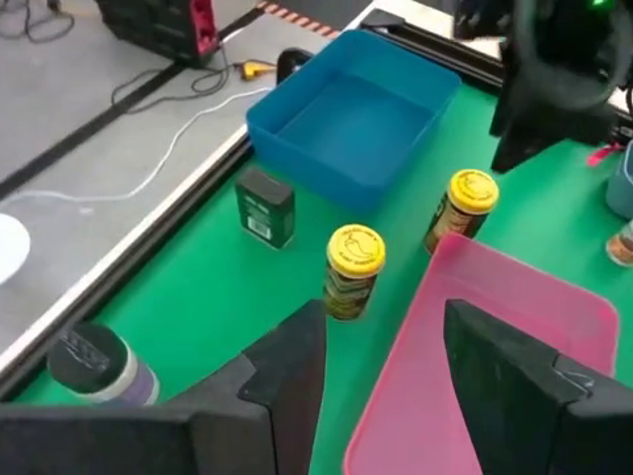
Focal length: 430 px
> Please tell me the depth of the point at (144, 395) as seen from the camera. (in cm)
36.7 cm.
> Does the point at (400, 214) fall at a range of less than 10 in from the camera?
No.
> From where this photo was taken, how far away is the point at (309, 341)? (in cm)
8.1 cm.
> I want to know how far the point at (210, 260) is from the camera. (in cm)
47.3 cm.
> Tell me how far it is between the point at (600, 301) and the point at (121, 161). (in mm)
1664 mm.
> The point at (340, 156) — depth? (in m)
0.572 m.
